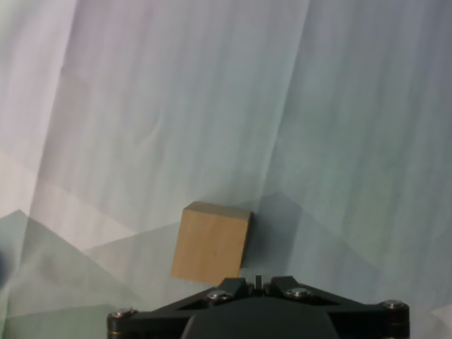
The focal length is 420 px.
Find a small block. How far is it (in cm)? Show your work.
Location: (212, 234)
Edges: (202, 282), (218, 205)
Size in the image = √((218 - 202)² + (282 - 205)²) = 79 px
True size ≈ 7.0 cm
Depth = focal length × true size / size in the image = 420 × 7.0 / 79 = 37.2 cm
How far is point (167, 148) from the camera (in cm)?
42.2
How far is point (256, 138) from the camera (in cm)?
42.4
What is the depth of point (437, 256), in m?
0.434
